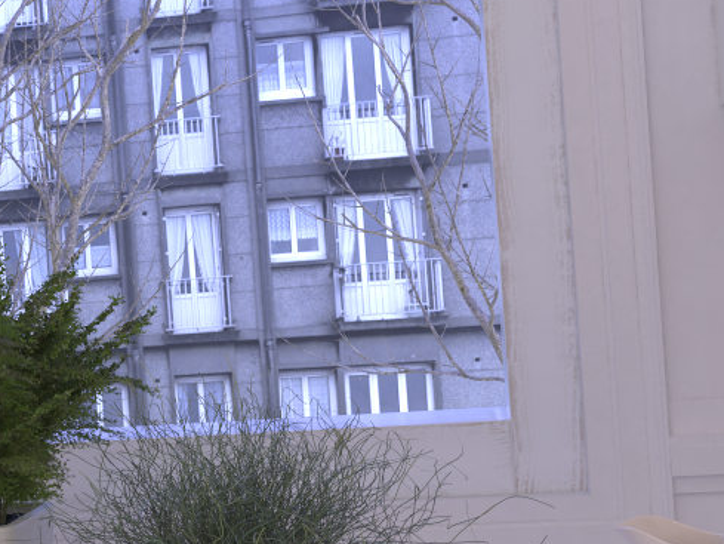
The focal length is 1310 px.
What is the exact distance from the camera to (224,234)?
17.5ft

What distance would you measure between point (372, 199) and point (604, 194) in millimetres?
3396

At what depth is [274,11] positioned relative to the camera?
5.30 meters

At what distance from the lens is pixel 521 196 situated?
76.8 inches

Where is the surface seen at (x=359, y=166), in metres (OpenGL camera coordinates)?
(-0.01, 0.42, -5.28)

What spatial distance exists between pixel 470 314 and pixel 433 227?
178cm

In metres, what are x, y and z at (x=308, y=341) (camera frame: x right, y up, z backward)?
(-0.22, -0.28, -5.30)

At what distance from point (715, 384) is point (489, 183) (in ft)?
11.1

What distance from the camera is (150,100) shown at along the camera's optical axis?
17.5 ft

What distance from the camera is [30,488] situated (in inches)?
56.9

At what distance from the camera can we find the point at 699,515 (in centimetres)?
190

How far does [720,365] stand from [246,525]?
0.88m

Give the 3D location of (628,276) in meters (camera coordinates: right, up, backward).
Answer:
(0.37, -0.01, -1.90)

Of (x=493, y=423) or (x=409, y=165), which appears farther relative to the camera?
(x=409, y=165)

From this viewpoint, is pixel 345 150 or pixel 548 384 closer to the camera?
pixel 548 384

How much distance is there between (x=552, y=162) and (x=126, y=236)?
363 cm

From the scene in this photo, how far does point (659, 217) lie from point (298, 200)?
3471 millimetres

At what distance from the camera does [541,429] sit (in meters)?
1.95

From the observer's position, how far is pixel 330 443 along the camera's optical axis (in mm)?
1972

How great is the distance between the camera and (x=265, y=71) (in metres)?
5.30

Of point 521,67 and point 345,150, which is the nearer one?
point 521,67
